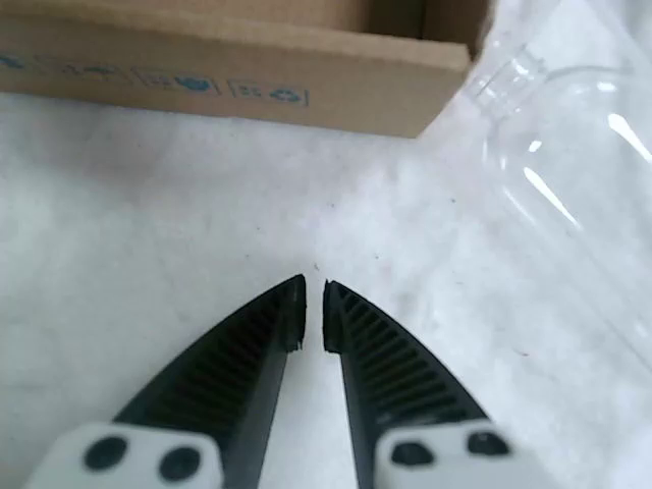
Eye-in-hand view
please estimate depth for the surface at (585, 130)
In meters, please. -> That's 0.162 meters.
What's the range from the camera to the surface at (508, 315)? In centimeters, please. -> 15.9 centimeters, roughly.
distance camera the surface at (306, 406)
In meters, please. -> About 0.155 meters.
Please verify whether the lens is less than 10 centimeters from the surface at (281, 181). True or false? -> false
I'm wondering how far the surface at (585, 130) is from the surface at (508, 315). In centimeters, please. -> Around 7.0 centimeters, point to point.
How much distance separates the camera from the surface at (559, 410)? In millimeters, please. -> Roughly 157 millimeters.
